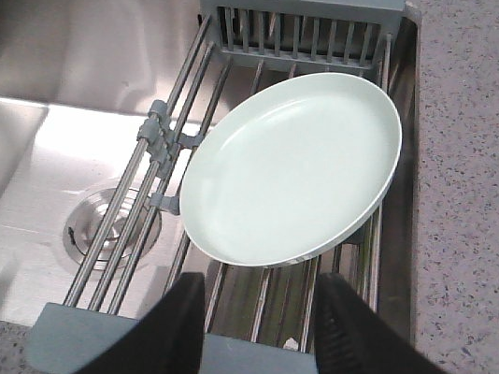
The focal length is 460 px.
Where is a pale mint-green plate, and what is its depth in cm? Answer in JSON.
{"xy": [292, 168], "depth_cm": 36.2}
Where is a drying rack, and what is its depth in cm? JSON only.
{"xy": [273, 366], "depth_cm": 23.2}
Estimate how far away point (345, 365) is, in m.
0.101
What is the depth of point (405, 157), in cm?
33.2
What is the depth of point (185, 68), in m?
0.403
